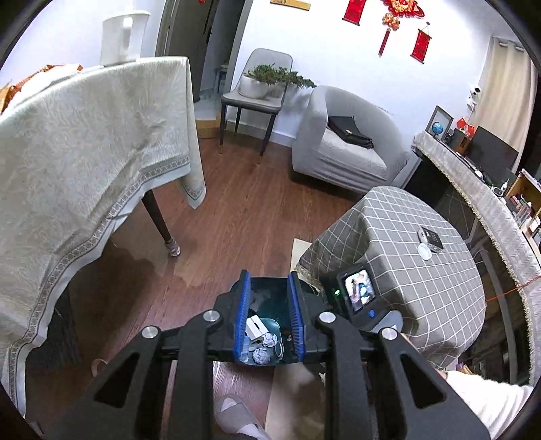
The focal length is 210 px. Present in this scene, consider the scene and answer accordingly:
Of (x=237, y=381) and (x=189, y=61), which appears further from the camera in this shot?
(x=189, y=61)

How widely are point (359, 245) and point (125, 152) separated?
19.53 inches

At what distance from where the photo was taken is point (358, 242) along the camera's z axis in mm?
416

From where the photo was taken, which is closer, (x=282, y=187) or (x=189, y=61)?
(x=282, y=187)

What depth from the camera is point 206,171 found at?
1258 millimetres

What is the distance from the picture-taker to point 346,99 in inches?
52.55

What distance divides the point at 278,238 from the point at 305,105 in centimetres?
121.7

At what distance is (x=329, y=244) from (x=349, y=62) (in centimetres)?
158.4

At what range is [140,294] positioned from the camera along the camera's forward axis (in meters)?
0.644

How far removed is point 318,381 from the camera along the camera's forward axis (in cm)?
57.1

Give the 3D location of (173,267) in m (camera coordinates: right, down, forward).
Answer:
(-0.387, 0.174, 0.768)

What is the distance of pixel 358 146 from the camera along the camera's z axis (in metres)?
1.252

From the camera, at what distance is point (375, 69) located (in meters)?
1.169

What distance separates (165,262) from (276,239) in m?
0.524

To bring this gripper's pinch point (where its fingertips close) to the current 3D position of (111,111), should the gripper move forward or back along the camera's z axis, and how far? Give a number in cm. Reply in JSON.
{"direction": "forward", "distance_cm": 8.0}

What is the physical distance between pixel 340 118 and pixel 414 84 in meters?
0.831

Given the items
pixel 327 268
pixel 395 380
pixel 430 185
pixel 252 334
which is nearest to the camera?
pixel 395 380

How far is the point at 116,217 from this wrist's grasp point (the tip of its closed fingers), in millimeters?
343

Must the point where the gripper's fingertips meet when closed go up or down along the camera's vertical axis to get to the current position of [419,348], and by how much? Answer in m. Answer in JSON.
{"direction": "down", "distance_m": 0.181}

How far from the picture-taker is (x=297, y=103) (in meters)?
1.529

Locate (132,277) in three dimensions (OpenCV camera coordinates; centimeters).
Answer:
(-54.5, 21.3, 67.9)

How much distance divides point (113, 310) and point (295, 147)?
53.63 inches

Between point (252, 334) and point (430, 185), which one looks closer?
point (252, 334)

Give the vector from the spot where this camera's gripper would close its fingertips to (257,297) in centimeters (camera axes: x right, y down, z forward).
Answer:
(-3.5, 18.8, 47.4)

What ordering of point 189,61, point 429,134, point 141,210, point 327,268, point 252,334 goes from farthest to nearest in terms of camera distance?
1. point 189,61
2. point 429,134
3. point 141,210
4. point 252,334
5. point 327,268

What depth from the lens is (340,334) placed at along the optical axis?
72 mm

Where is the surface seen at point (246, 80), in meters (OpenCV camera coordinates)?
(-0.152, -0.968, 1.157)
